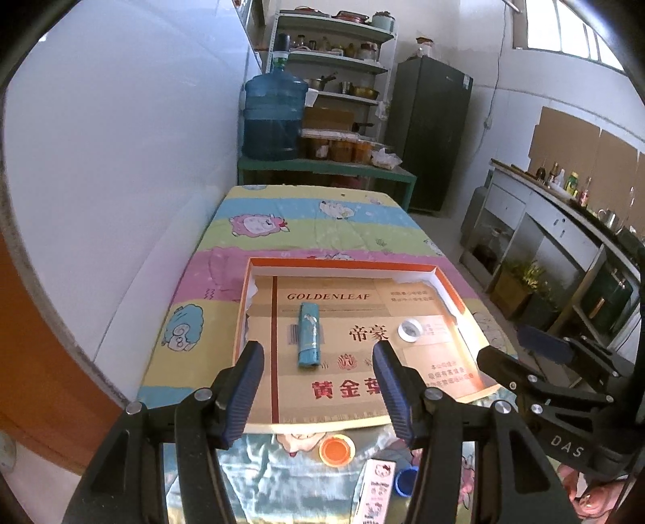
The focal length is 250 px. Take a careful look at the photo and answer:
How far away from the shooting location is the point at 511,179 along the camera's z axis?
3.218 ft

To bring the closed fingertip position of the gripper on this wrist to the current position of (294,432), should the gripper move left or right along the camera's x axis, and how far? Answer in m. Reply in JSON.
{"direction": "left", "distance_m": 0.022}

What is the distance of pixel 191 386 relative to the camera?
0.208 meters

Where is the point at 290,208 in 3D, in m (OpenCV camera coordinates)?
(-0.067, -0.171, 0.560)

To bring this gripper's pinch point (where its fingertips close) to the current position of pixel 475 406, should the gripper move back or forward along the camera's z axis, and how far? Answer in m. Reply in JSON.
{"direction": "back", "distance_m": 0.063}

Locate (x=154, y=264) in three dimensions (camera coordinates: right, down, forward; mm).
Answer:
(-202, -22, 255)

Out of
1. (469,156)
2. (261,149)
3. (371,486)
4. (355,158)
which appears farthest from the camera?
(469,156)

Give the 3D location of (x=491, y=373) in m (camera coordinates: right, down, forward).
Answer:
(0.113, 0.061, 0.126)

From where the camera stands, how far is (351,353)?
0.264 meters

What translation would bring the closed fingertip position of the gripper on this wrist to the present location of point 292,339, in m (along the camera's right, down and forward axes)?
(-0.029, 0.029, 0.136)

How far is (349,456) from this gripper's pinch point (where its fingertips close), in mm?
126

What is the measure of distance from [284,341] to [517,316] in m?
1.414

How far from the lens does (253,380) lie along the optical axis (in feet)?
0.330

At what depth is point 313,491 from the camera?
0.150 m

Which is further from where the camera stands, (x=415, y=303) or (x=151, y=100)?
(x=415, y=303)

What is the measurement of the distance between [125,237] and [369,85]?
2450mm

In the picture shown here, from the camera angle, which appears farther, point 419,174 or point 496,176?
point 419,174

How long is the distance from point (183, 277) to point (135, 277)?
12.6cm

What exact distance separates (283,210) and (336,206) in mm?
138

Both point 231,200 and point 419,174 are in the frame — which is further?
point 419,174

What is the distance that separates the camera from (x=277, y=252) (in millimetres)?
410

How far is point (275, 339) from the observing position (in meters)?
0.263

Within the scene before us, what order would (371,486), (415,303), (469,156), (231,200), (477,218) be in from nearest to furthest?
(371,486) < (415,303) < (231,200) < (477,218) < (469,156)

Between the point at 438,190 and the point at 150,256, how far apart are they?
2378 millimetres

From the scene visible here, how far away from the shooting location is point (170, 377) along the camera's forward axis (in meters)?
0.209

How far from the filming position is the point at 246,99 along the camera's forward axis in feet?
2.497

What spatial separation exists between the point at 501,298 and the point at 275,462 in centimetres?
145.8
